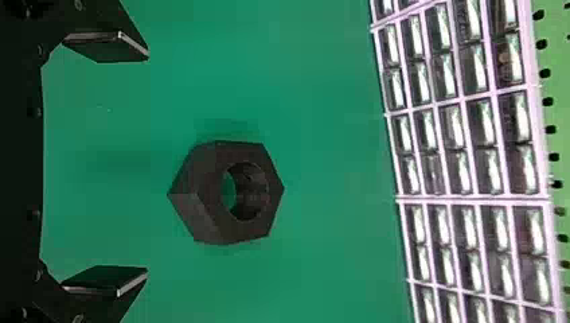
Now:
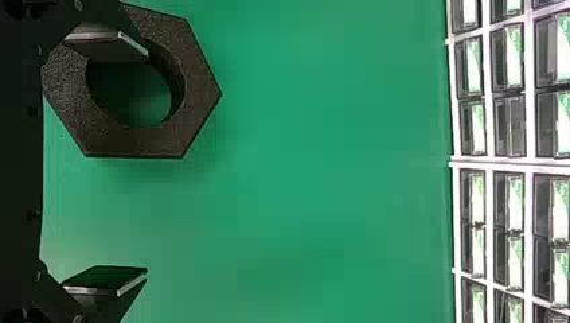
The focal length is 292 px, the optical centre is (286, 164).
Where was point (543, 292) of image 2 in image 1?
[468, 285]
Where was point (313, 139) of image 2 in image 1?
[317, 200]
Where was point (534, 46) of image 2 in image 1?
[440, 123]
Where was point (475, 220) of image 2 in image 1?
[419, 240]
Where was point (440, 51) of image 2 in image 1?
[381, 122]
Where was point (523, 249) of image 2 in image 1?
[452, 257]
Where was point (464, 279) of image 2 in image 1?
[416, 285]
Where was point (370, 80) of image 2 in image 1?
[344, 151]
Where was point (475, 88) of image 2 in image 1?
[408, 148]
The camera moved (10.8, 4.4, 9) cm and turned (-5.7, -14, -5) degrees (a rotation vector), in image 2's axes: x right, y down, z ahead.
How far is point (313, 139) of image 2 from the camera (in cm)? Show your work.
Match in image 1: (317, 200)
Lens distortion: small
Corrected for the turn = (317, 200) rotated by (5.7, 14, 5) degrees = (390, 178)
Parallax in x = 390 - 313 = 77 px
Pixels from centre = 390 - 286 = 104 px
Depth = (focal length · move right - pixels from centre · move ahead) / parallax = (292 · 10.8 - 104 · 9) / 77 = (3153.6 - 936) / 77 = 2217.6 / 77 = 28.8 cm
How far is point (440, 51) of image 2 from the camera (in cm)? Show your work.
Match in image 1: (381, 122)
Lens distortion: small
Corrected for the turn = (381, 122) rotated by (5.7, 14, 5) degrees = (477, 98)
Parallax in y = 98 - 51 = 47 px
Pixels from centre = 98 - 164 = -66 px
Depth = (focal length · move down - pixels from centre · move ahead) / parallax = (292 · 4.4 - (-66) · 9) / 47 = (1284.8 - (-594)) / 47 = 1878.8 / 47 = 40.0 cm
